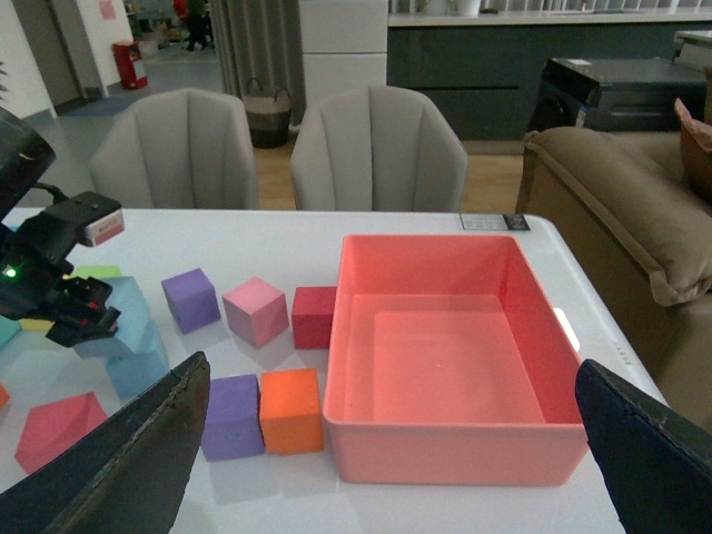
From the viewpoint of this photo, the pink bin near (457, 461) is 400 millimeters away.
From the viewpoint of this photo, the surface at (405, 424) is 373 millimeters away.
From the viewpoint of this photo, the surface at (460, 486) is 429 millimeters away.
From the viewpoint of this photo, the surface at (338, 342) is 490 millimeters away.
